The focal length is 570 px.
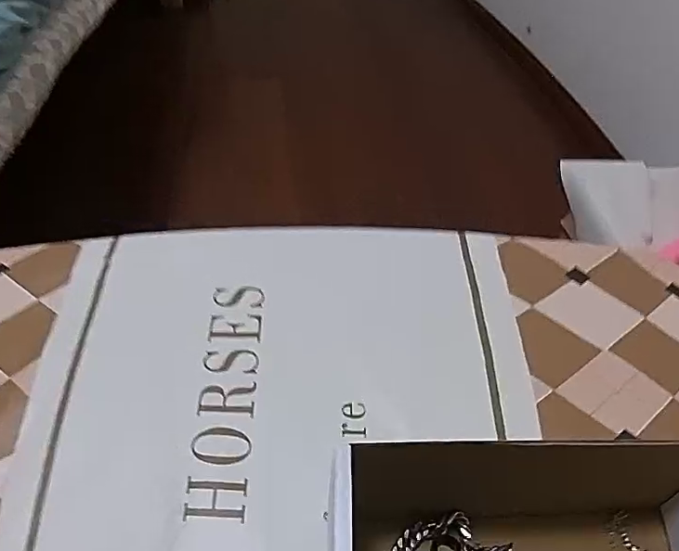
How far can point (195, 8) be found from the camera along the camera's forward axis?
1996mm

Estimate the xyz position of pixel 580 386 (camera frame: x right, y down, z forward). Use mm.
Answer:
(136, 55, 296)

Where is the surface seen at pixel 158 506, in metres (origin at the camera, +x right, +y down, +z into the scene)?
(-0.082, 0.103, 0.234)

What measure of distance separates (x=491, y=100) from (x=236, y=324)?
139.1 cm

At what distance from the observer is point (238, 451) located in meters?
0.257

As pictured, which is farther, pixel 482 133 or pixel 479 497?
pixel 482 133

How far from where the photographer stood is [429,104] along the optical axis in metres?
1.452

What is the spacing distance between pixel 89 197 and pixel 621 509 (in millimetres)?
1144

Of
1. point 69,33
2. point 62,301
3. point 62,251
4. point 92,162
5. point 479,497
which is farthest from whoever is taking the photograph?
point 92,162

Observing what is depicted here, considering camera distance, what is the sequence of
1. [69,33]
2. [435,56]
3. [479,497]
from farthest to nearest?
[435,56], [69,33], [479,497]

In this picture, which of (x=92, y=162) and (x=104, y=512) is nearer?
(x=104, y=512)

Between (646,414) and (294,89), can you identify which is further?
(294,89)

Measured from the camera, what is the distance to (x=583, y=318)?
332 millimetres

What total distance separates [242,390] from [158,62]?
5.242 feet

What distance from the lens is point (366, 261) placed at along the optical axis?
0.352 metres

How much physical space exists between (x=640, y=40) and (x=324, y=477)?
1217mm

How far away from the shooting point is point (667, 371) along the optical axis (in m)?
0.309

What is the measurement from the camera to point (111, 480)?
242 millimetres

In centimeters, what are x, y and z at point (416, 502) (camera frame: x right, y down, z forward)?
(3.4, 9.2, 22.2)

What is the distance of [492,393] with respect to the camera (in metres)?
0.289

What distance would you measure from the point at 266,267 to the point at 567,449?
0.689 ft

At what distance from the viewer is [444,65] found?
1.649 metres

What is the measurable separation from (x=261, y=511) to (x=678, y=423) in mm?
241
